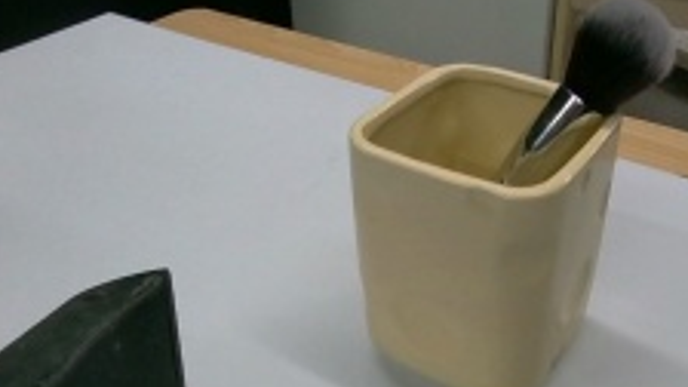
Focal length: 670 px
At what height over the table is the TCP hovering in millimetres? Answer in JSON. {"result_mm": 149}
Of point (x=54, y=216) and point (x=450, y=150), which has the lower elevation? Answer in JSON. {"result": "point (x=54, y=216)"}
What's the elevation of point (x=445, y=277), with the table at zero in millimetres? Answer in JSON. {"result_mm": 70}
